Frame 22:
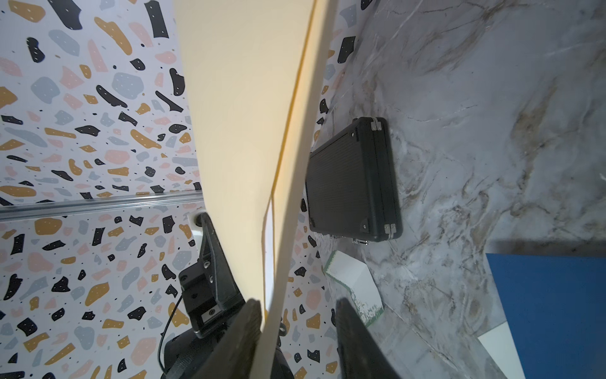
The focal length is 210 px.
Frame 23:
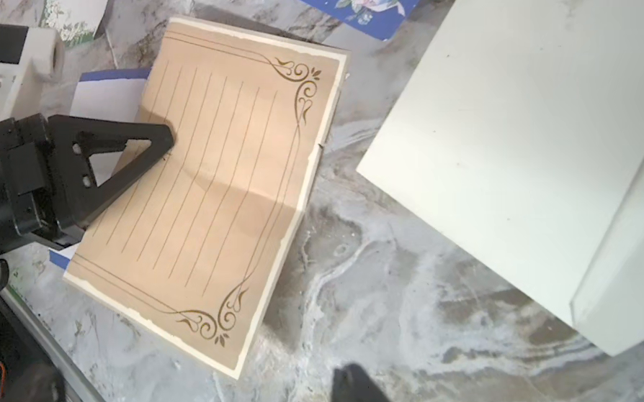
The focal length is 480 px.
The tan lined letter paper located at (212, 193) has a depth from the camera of 0.304 m.
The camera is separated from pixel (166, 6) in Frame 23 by 0.359 m.
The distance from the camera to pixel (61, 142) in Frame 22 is 0.504 m.
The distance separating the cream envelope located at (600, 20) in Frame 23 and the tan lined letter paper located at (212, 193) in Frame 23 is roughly 0.209 m.
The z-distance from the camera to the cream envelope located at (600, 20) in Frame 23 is 0.234 m.
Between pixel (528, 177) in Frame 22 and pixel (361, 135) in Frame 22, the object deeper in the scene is pixel (361, 135) in Frame 22.
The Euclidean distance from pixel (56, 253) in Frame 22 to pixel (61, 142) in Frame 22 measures 0.339 m.
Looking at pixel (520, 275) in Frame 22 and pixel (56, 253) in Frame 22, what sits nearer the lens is pixel (520, 275) in Frame 22.
